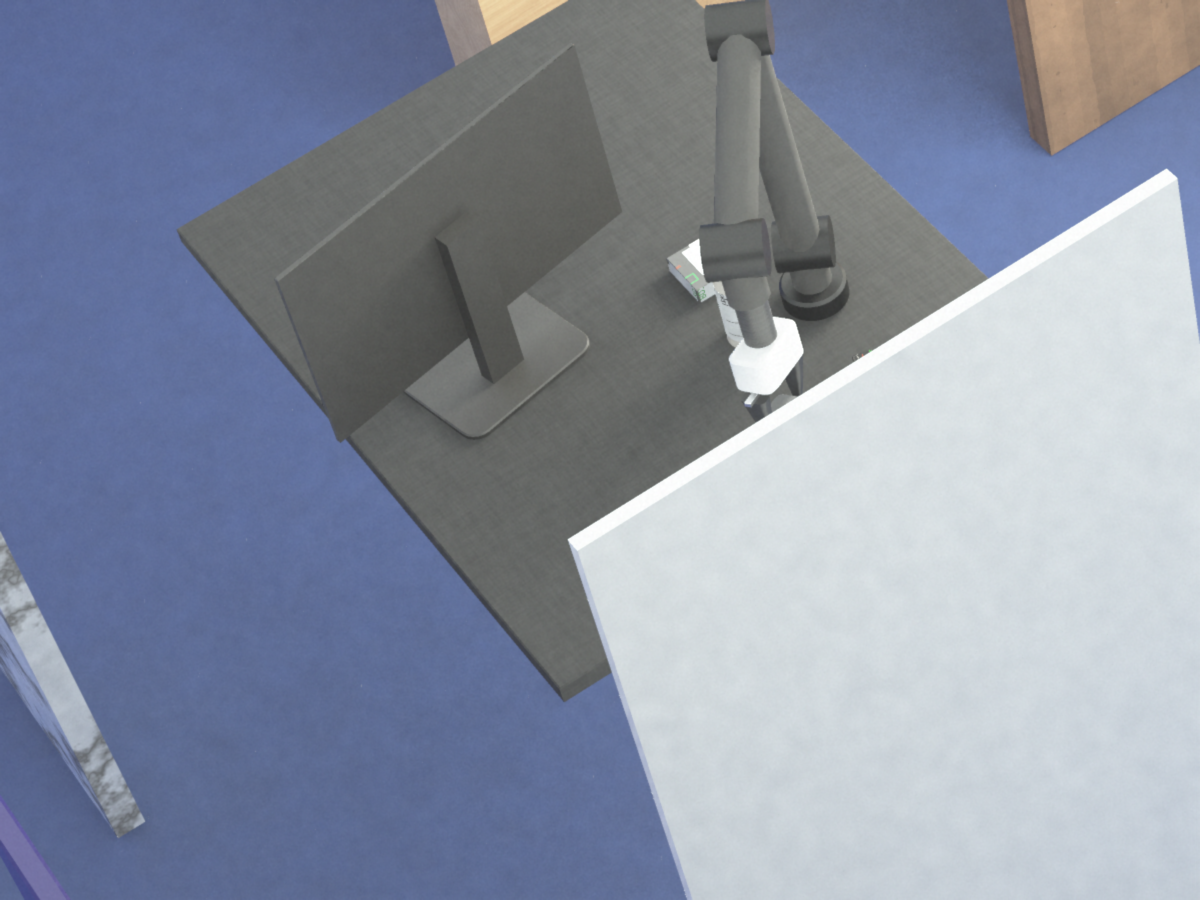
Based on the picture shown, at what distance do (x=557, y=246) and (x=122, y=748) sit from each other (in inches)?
50.70

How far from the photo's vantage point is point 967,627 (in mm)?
4841

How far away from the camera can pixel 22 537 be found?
21.108 feet

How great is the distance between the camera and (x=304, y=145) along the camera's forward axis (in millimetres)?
6890

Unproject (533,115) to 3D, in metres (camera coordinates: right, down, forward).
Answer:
(-0.085, -0.427, 5.121)

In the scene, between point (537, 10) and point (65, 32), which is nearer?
point (537, 10)

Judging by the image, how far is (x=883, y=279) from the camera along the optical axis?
5.282 meters

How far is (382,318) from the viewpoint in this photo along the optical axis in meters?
5.111

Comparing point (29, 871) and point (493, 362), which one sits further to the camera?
point (493, 362)

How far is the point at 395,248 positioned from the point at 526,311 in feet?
1.133

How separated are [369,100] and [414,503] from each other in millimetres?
1867

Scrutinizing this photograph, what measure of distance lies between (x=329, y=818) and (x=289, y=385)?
0.882 meters

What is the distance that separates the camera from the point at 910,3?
681.3cm

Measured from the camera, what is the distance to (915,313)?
5.231 m

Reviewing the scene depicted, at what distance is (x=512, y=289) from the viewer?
5261mm

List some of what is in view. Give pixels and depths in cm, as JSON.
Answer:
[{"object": "monitor", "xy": [459, 266], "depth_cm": 512.3}]

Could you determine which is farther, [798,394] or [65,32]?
[65,32]

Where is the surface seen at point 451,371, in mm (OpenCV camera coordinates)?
(-197, -104, 5318)
